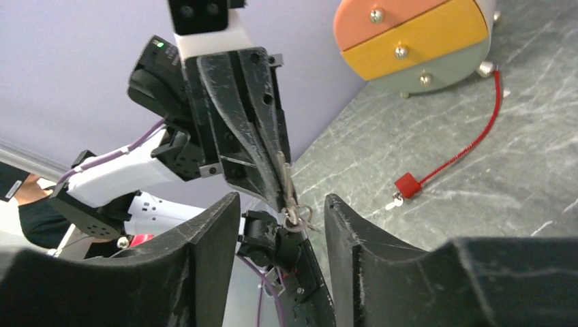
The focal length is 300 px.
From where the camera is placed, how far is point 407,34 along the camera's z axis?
0.455 metres

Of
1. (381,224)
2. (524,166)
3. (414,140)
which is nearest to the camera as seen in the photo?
(524,166)

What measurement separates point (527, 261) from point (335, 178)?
2.085 feet

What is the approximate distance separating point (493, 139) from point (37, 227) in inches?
61.73

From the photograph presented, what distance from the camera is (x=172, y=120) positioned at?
309 mm

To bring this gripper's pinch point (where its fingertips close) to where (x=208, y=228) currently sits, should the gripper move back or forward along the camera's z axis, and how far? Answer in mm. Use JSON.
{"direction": "back", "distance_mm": 52}

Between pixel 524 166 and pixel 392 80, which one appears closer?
pixel 524 166

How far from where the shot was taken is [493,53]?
511 millimetres

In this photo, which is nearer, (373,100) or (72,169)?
(72,169)

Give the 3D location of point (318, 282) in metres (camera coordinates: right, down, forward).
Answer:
(0.045, 0.223, 0.546)

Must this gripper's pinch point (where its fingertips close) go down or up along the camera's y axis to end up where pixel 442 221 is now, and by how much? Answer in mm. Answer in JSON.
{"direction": "down", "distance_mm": 68}

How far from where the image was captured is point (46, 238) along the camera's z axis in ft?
3.909

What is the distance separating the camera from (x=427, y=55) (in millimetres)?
473

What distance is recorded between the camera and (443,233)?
0.425 metres

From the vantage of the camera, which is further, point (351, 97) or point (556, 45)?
point (351, 97)

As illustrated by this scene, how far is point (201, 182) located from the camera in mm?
815

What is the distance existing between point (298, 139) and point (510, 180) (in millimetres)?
515

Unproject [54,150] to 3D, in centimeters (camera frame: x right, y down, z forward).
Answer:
(-55.5, -2.6, 67.8)

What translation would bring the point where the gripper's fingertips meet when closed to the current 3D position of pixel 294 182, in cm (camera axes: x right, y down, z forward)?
(0.7, 3.4, 63.1)

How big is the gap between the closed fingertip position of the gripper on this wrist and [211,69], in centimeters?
11.6

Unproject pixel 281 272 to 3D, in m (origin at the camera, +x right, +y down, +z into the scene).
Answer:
(-0.026, 0.232, 0.619)

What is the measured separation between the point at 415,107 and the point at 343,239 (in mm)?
563

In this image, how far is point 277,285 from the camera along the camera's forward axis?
2.039ft

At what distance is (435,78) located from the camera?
0.518 meters

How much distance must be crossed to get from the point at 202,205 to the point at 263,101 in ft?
2.300

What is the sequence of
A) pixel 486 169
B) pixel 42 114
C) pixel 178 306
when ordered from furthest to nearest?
pixel 42 114
pixel 486 169
pixel 178 306

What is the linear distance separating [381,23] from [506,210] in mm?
322
